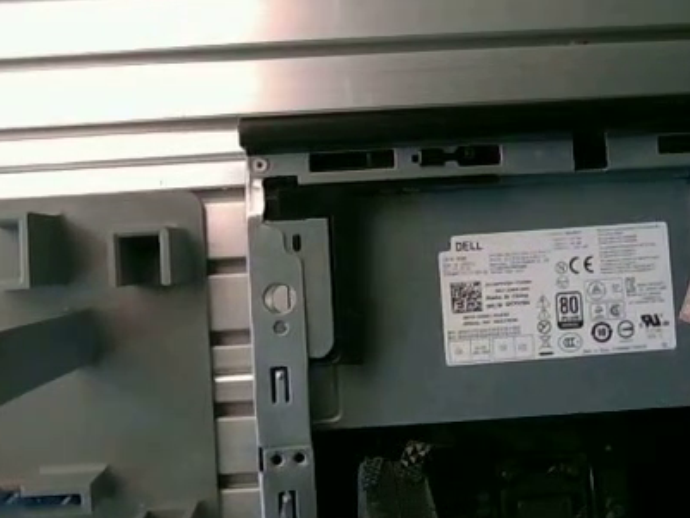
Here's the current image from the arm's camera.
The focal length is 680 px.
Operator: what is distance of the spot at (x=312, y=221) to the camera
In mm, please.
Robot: Depth: 211 millimetres.
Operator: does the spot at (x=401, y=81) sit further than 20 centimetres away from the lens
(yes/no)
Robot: Yes
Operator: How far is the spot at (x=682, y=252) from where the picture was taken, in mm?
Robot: The spot at (x=682, y=252) sits about 225 millimetres away.
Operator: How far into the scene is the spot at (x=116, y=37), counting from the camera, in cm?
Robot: Depth: 37.8 centimetres.
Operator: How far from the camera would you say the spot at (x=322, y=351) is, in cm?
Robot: I'd estimate 21.3 centimetres.
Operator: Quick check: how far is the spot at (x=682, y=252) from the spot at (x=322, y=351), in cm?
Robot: Somewhere around 12.4 centimetres.
